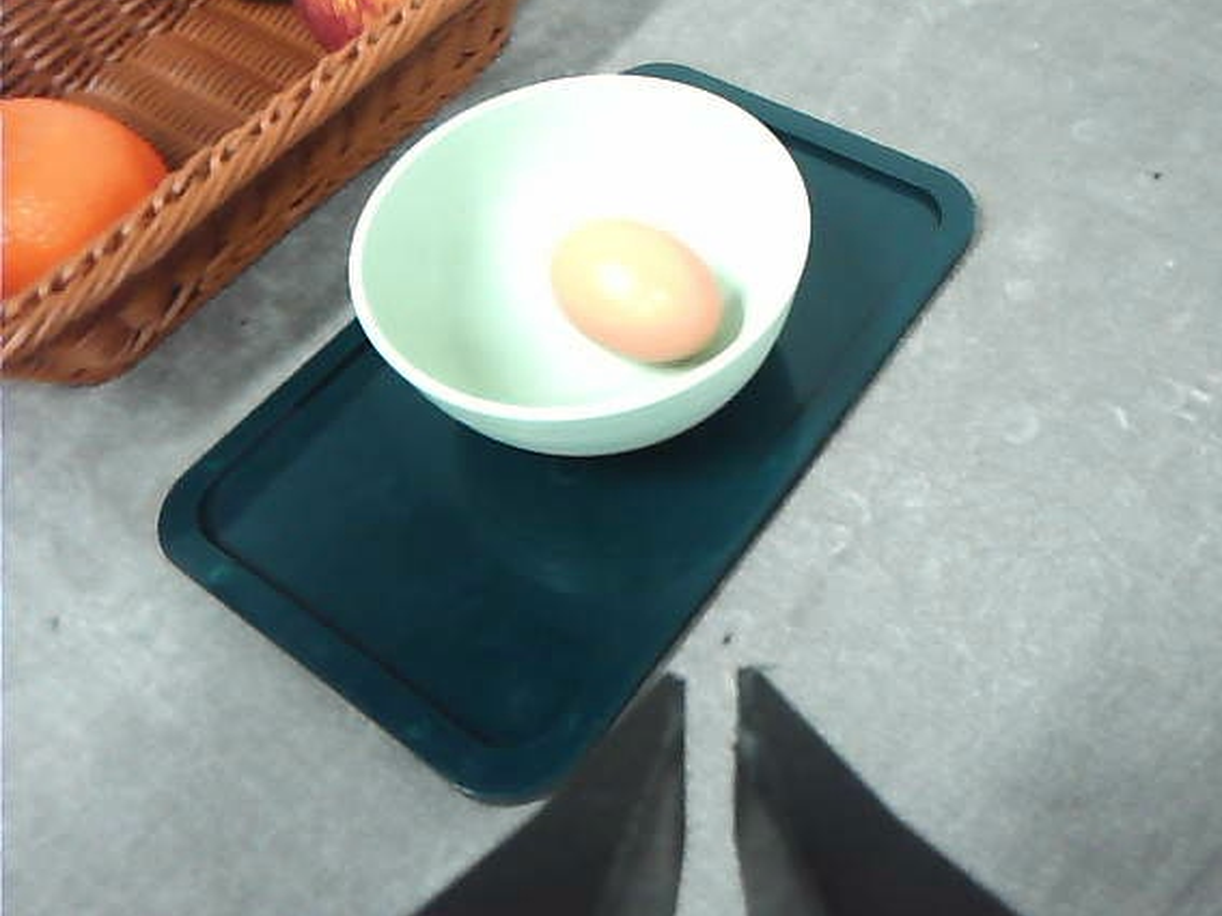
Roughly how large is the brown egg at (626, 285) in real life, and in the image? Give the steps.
Real size ≈ 5.8 cm
Opposite edges: (556, 250), (716, 330)
Size in pixels = √((716 - 556)² + (330 - 250)²) = 179 px
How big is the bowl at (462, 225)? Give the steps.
Real size ≈ 13.0 cm
Opposite edges: (350, 265), (802, 265)
Size in pixels = 802 - 350 = 452 px
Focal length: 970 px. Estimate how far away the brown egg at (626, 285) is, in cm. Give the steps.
Depth = focal length × real size / size in pixels = 970 × 5.8 / 179 = 31.4 cm
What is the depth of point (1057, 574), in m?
0.29
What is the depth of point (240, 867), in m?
0.26
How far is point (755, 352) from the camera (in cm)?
26.7
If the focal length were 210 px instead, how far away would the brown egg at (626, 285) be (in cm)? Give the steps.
Depth = focal length × real size / size in pixels = 210 × 5.8 / 179 = 6.8 cm
